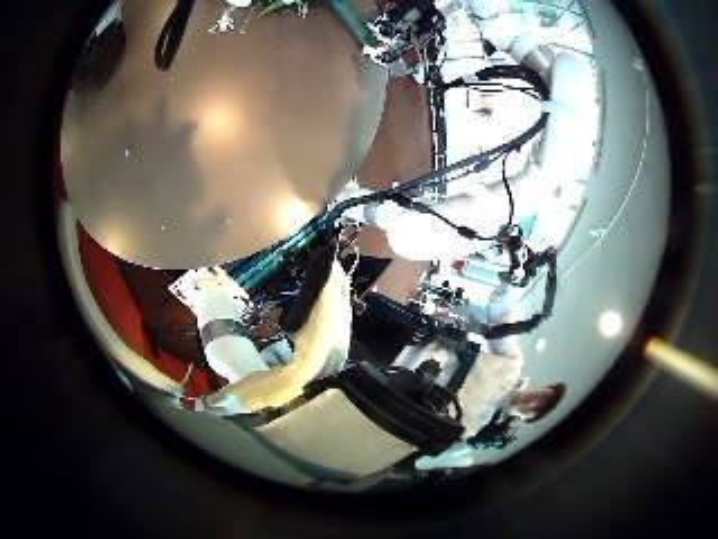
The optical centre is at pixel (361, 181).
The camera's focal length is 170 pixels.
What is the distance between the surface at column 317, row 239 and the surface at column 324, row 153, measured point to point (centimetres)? 25.9 cm
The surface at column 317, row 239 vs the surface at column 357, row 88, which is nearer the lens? The surface at column 357, row 88
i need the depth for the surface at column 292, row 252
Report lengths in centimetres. 41.6 cm
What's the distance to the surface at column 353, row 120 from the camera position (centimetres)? 41.8 cm
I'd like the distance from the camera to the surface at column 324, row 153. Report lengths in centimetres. 36.9 cm
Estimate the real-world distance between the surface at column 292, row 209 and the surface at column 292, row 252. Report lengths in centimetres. 16.4 cm
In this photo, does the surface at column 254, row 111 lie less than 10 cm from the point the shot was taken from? No
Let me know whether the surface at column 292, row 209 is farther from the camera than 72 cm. No
